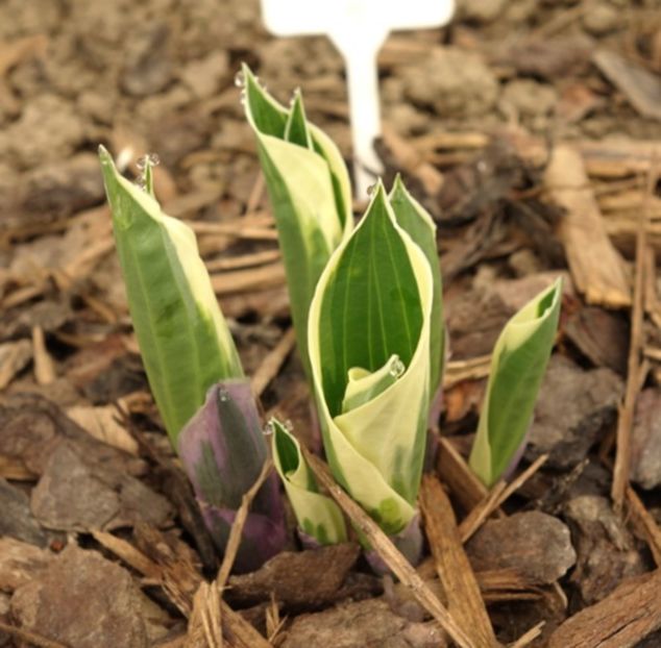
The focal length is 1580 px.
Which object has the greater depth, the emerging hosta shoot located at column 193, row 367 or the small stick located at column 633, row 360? the small stick
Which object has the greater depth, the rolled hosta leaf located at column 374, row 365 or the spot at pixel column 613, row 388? the spot at pixel column 613, row 388
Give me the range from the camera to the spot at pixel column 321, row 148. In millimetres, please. 383 mm
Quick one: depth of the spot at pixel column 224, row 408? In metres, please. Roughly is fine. 0.36 m
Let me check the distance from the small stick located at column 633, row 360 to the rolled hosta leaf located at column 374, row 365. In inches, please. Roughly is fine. 4 in
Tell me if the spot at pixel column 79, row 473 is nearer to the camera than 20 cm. nope
